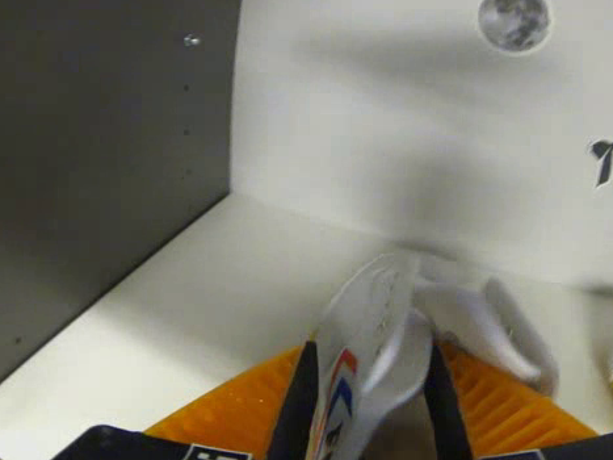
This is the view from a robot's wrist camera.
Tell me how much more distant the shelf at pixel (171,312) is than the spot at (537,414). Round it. 12 cm
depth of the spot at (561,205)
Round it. 24 cm
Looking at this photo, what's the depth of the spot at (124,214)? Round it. 20 cm
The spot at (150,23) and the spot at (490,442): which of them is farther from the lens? the spot at (150,23)
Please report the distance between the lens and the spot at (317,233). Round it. 29 cm
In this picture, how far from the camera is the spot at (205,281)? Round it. 23 cm
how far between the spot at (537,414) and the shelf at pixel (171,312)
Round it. 17 cm
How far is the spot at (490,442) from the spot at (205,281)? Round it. 18 cm
